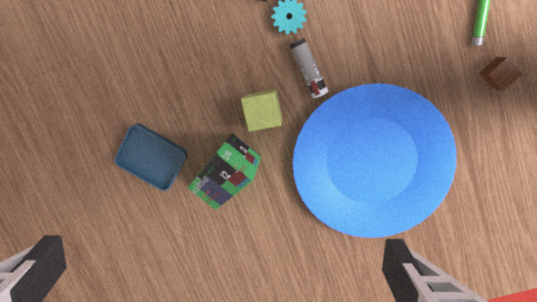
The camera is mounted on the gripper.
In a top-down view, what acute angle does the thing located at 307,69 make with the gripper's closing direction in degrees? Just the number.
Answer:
63
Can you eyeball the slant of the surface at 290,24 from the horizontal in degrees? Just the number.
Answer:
0
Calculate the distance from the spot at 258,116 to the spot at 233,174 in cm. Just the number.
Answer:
7
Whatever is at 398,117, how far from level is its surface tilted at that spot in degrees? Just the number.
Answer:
23
